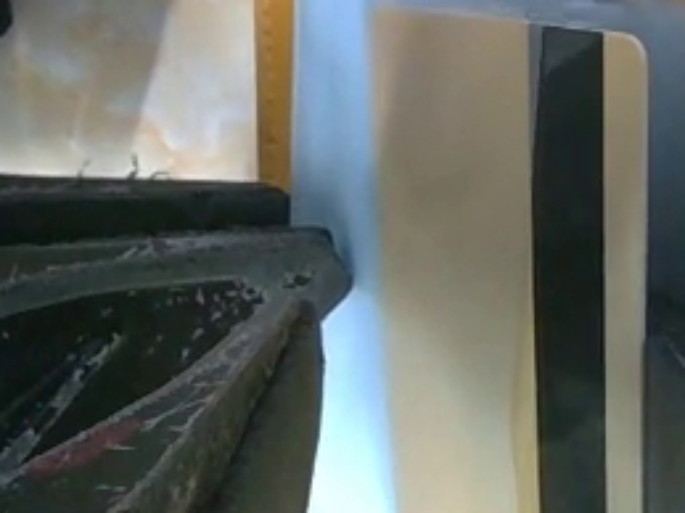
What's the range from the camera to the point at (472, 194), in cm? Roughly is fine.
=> 15 cm.
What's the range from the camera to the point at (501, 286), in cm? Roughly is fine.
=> 15 cm.
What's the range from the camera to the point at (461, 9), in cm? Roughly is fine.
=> 15 cm.
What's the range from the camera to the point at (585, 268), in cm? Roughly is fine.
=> 13 cm.
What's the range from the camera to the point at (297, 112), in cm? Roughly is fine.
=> 17 cm.
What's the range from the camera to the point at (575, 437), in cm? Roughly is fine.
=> 14 cm.
